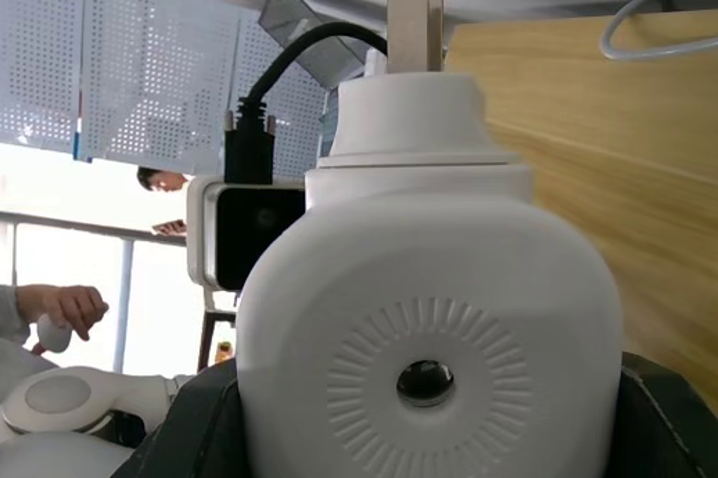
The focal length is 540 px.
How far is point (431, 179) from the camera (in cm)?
7.7
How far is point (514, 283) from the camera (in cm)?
7.4
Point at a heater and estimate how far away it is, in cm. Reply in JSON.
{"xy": [426, 378], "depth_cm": 8.2}
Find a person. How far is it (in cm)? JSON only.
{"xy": [13, 329], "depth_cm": 95.5}
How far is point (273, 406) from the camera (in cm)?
7.7
